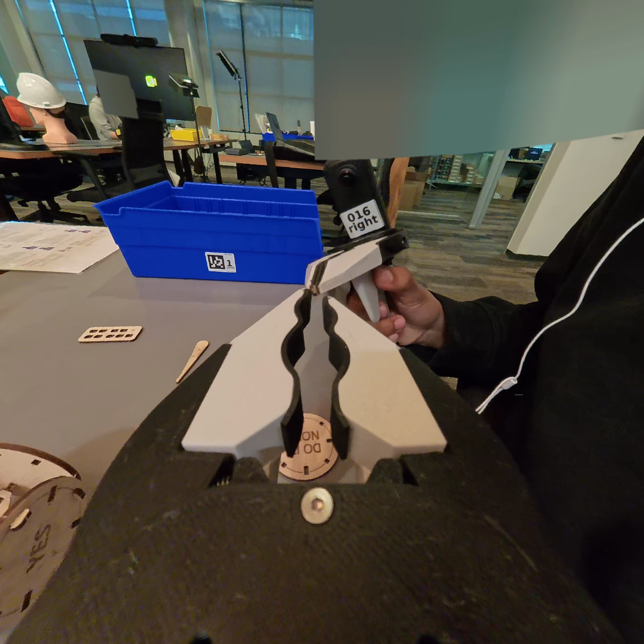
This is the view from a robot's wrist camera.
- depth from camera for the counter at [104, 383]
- 9 inches
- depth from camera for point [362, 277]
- 8 inches
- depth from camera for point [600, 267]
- 8 inches
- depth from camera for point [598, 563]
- 6 inches
